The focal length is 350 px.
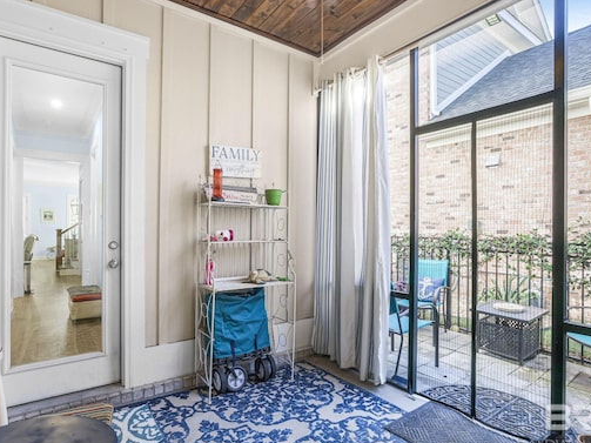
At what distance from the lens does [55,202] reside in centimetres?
234

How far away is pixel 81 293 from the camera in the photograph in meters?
2.40

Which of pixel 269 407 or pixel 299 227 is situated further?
pixel 299 227

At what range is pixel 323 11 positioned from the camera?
2812mm

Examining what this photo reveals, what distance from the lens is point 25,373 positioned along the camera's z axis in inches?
85.0

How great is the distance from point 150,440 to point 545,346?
2.33m

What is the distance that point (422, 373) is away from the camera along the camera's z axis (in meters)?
2.66

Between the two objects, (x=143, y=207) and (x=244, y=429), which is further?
(x=143, y=207)

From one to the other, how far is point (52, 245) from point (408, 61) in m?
2.91

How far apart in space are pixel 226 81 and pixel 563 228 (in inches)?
101

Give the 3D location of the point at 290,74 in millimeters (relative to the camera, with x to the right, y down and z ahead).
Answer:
(-48, -1372, 3323)

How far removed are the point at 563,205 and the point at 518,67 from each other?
88 cm

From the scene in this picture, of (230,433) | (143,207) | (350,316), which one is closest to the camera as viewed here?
(230,433)

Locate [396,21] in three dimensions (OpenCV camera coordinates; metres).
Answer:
(0.77, -1.53, 2.76)

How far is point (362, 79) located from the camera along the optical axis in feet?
9.85

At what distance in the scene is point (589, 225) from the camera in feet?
6.28

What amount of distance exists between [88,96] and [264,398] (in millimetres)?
2489

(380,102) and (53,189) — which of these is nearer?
(53,189)

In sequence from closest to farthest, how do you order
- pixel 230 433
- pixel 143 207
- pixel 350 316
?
pixel 230 433 → pixel 143 207 → pixel 350 316

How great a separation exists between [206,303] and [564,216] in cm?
236

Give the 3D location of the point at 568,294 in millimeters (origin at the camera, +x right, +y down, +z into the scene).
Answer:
(1499, 404, 1959)

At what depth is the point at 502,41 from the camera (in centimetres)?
231

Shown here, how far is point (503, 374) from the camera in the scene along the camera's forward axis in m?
2.19
